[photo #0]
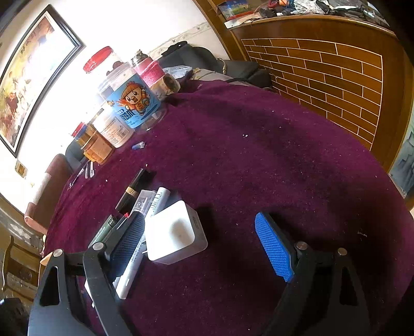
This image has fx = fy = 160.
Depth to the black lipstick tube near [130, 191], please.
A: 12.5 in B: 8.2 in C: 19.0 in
B
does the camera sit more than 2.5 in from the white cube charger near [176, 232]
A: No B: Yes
B
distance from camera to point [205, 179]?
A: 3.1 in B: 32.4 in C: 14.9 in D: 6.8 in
D
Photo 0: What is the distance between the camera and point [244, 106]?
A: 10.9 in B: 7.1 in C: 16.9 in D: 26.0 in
B
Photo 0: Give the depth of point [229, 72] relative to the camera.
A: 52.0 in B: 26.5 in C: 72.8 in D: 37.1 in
D
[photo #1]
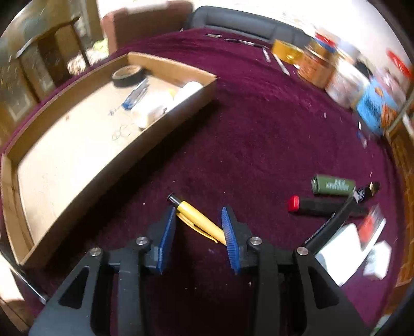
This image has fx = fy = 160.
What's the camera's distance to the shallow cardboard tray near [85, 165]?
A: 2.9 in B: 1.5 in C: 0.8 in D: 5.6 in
D
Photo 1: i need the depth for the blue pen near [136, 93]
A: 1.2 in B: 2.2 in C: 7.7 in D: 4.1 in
C
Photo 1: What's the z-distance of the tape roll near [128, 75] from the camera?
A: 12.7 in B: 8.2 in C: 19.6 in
B
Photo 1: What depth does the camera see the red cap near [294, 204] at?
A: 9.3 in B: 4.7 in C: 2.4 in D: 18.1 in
B
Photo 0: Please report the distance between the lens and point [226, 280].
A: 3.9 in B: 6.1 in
A
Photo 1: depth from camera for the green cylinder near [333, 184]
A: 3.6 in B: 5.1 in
B
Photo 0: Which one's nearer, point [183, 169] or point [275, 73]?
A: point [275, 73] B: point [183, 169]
B
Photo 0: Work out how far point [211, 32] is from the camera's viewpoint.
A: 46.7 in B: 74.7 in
A
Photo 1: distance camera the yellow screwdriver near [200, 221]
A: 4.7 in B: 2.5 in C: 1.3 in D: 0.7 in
A
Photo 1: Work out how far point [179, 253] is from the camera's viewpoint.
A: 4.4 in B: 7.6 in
A
